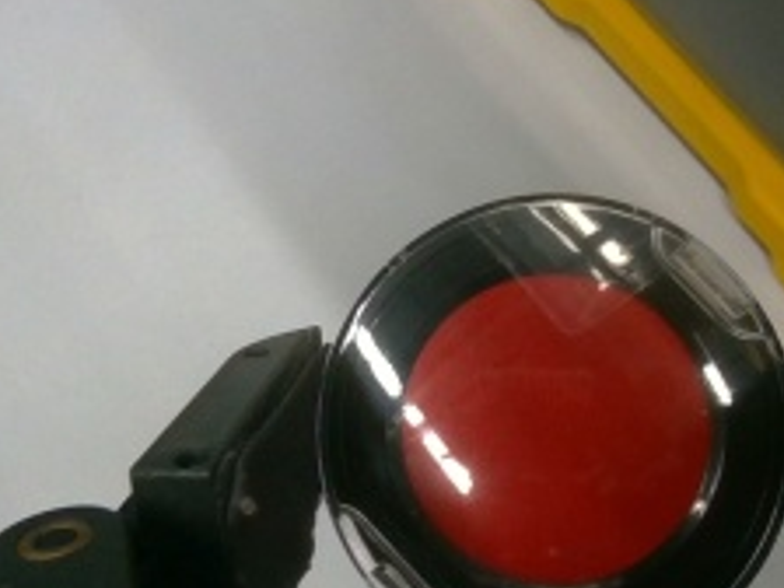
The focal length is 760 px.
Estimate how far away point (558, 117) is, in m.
0.271
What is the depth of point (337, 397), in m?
0.089
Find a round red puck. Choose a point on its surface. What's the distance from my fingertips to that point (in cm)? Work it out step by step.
Where the fingertips would meet: pixel (538, 389), depth ~ 11.2 cm
Round red puck: pixel (554, 432), depth ~ 8.5 cm
Ahead = object depth - fingertip depth = 8.5 - 11.2 = -2.7 cm
Right of the fingertips ~ 0.0 cm
Down from the fingertips ~ 0.3 cm
Distance = sqrt(ahead**2 + right**2 + down**2) = sqrt((-2.7)**2 + 0.0**2 + 0.3**2) = 2.7 cm
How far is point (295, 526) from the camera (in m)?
0.084
